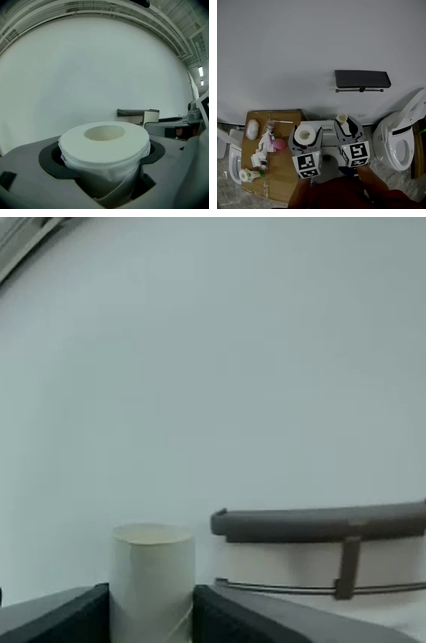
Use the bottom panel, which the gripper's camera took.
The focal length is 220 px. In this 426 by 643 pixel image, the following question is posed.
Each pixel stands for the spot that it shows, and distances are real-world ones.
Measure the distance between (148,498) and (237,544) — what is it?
164mm

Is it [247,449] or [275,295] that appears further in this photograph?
[275,295]

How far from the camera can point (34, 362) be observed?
1.959 ft

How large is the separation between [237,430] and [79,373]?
0.42 m

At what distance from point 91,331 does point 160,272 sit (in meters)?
0.23

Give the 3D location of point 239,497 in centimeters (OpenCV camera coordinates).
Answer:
(4.2, 9.7, 32.8)

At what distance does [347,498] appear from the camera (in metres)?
0.30

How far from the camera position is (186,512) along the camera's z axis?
338mm

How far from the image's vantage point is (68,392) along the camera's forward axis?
0.50m

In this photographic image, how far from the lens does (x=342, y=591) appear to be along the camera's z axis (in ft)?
0.64

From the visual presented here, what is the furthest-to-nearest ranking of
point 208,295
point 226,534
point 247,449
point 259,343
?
1. point 208,295
2. point 259,343
3. point 247,449
4. point 226,534

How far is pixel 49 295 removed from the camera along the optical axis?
0.71 metres

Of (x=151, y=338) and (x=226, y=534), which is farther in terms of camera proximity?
(x=151, y=338)

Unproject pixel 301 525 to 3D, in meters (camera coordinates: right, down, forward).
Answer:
(0.088, 0.088, 0.207)

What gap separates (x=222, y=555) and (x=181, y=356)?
355 millimetres

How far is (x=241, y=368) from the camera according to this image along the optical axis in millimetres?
392

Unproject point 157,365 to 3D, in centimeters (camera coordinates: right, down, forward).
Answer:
(-10.4, -13.0, 43.9)

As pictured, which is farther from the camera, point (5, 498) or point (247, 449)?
point (5, 498)

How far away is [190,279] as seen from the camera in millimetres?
492

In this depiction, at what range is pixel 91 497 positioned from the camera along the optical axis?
0.39m

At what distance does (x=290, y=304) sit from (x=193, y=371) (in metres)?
0.22

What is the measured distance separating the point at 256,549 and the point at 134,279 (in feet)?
2.29

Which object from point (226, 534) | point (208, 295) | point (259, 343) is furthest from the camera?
point (208, 295)
